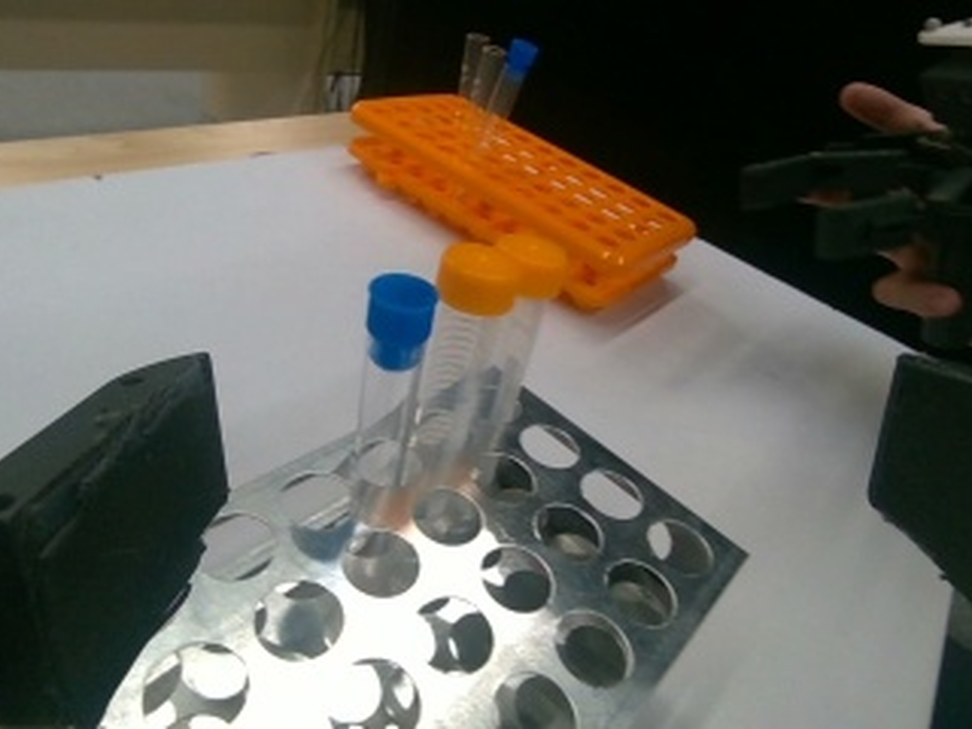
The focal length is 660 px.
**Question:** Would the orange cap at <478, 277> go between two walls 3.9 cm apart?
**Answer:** Yes

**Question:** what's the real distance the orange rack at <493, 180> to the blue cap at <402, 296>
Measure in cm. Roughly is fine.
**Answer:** 30

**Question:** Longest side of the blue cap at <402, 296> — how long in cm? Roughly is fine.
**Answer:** 2

